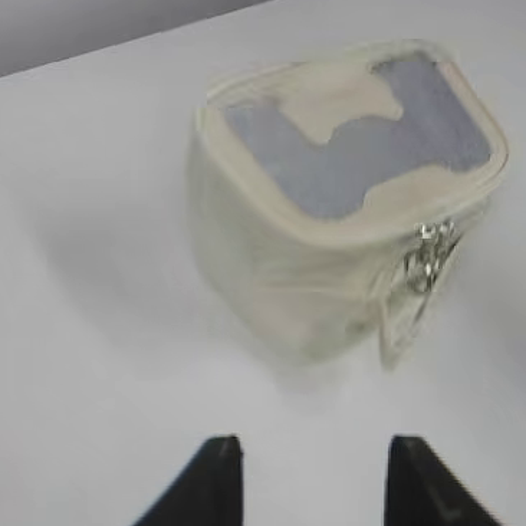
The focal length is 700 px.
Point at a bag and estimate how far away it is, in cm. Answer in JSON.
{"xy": [342, 214], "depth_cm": 42.1}
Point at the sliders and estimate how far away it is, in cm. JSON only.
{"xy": [428, 259], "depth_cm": 46.6}
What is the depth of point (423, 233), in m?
0.43
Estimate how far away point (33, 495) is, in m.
0.45
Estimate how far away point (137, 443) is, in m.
0.47
